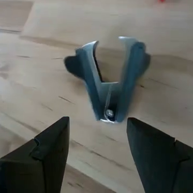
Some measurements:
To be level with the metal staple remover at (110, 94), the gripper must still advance 15 mm.
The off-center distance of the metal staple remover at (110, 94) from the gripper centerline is 7 mm right.
